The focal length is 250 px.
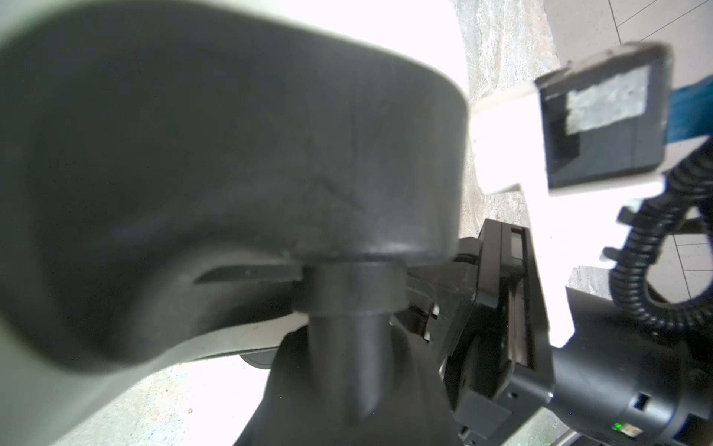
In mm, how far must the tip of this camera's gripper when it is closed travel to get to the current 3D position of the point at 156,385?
198

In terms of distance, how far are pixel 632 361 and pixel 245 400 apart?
0.835 ft

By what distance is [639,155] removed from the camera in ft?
0.200

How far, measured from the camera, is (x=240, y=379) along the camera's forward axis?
0.223m

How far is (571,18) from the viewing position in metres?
0.439

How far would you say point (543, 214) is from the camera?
7.6 centimetres

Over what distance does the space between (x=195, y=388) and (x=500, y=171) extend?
260 millimetres

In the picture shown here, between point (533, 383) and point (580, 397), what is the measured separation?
42mm

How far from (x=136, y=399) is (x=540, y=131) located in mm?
294

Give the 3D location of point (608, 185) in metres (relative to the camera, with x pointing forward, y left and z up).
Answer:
(0.065, -0.068, 0.012)

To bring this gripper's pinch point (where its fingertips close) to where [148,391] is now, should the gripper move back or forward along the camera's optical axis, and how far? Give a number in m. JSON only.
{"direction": "forward", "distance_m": 0.107}

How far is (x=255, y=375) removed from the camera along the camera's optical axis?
227 millimetres

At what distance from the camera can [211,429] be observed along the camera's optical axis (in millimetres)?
212

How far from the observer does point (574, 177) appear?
0.222 feet

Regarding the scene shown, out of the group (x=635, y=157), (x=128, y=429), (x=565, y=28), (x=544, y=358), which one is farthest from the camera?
(x=565, y=28)

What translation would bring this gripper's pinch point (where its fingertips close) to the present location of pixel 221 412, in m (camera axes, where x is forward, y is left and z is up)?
(0.122, 0.105, -0.092)

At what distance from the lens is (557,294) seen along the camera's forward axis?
91 millimetres

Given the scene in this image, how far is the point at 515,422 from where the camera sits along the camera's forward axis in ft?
0.331

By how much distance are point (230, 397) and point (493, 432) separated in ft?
0.673

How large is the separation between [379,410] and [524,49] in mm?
538

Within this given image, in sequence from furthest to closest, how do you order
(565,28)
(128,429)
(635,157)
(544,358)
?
(565,28), (128,429), (544,358), (635,157)

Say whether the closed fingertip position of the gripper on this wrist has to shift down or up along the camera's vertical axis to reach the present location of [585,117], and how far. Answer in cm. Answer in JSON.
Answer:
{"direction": "up", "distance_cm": 7.9}

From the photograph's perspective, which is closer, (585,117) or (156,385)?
(585,117)

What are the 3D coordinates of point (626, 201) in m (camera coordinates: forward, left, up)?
(0.066, -0.074, 0.009)

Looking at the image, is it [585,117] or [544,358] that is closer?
[585,117]

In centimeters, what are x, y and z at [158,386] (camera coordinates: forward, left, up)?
(20.4, 15.2, -11.4)
